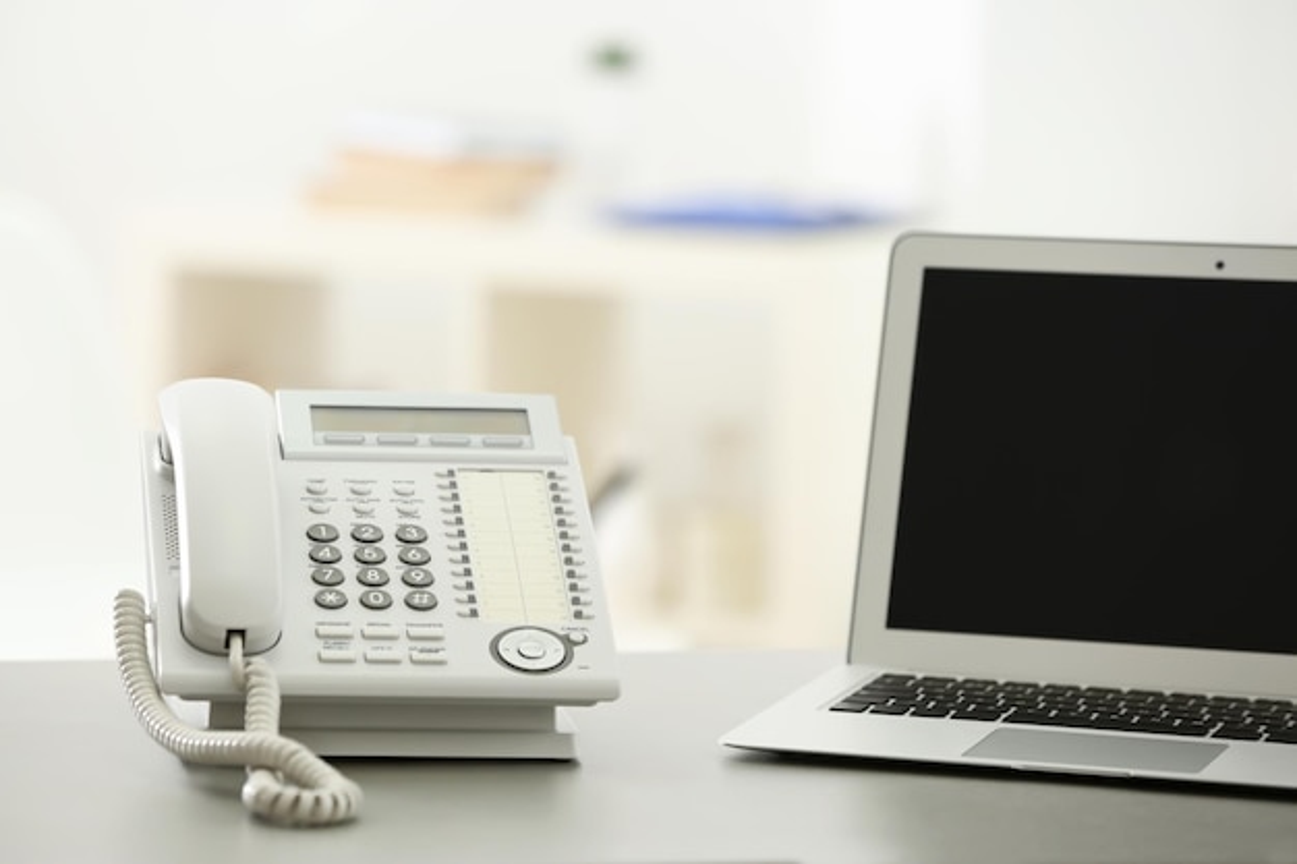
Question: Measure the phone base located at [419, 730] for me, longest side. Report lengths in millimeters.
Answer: close to 162mm

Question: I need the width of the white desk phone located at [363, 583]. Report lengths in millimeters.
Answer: I'd put it at 215mm.

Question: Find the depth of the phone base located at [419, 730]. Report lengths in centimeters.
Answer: I'd say 146.8cm.

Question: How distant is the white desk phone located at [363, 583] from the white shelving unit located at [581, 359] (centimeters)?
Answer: ~251.6cm

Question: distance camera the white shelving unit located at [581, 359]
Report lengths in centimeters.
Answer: I'd say 399.8cm.

